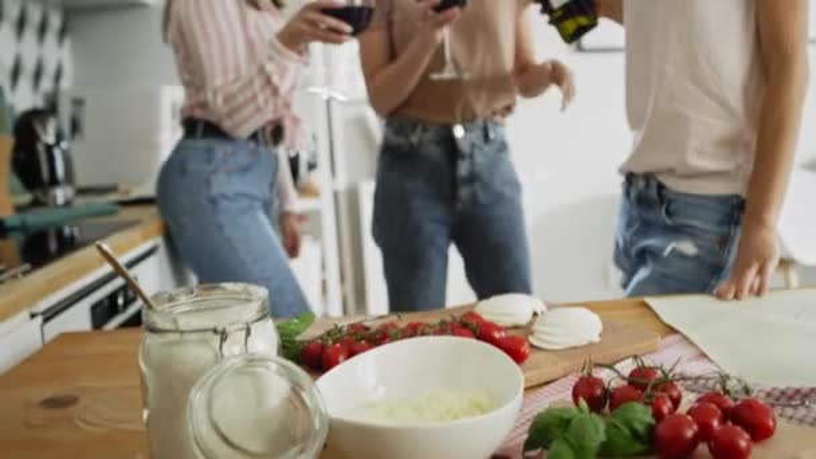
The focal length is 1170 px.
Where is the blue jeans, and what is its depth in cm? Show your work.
Location: (448, 212)
Edges: (435, 125), (444, 303)
Size in the image = √((444 - 435)² + (303 - 125)²) = 178 px
Physical size ≈ 46.1 cm
Distance = focal length × physical size / size in the image = 1170 × 46.1 / 178 = 303.0 cm
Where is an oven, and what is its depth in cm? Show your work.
Location: (99, 298)
Edges: (43, 333), (157, 263)
Size in the image = √((157 - 43)² + (333 - 263)²) = 134 px
Physical size ≈ 35.2 cm
Distance = focal length × physical size / size in the image = 1170 × 35.2 / 134 = 307.3 cm
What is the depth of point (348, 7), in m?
2.429
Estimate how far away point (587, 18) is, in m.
2.548
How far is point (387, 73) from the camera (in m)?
2.828
